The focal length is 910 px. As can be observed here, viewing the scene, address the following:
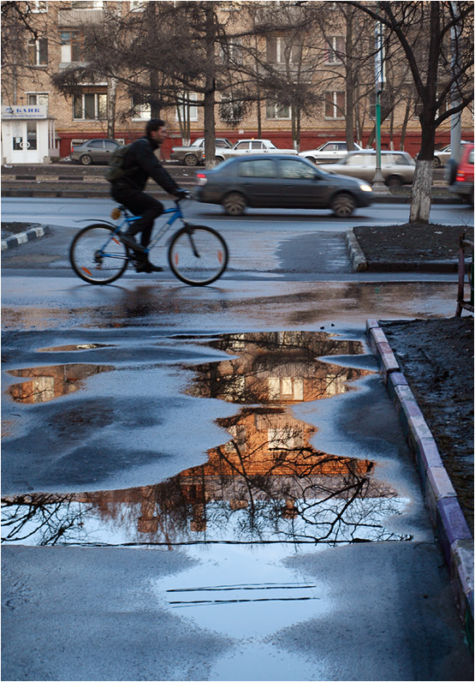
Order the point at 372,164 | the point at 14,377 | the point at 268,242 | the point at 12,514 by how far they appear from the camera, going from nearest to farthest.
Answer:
the point at 12,514
the point at 14,377
the point at 268,242
the point at 372,164

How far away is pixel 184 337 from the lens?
7.89m

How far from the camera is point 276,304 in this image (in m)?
9.52

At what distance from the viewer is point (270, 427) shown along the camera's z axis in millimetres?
5332

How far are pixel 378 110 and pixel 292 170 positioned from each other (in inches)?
389

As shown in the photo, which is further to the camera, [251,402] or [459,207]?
[459,207]

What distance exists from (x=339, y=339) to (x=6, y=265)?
6600 mm

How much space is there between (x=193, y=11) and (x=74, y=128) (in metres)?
31.6

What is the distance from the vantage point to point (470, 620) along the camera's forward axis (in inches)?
115

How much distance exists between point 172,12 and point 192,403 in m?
26.7

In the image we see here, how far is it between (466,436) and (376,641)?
191 centimetres

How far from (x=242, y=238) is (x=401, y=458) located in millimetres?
12032

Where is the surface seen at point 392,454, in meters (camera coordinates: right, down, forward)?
(0.81, 0.60, 4.80)

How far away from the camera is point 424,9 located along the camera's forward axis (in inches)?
738

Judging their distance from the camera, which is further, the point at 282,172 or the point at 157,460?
the point at 282,172

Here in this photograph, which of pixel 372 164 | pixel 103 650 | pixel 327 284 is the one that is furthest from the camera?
pixel 372 164

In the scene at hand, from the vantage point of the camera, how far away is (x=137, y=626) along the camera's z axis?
307 cm

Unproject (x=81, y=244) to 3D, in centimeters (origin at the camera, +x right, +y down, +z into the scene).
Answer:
(-178, -110, 1045)

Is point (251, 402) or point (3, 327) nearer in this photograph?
point (251, 402)

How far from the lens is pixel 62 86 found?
3541cm

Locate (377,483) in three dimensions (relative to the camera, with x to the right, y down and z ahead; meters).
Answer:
(0.67, 0.69, 4.40)

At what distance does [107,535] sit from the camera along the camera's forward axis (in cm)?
386

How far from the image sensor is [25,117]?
186ft
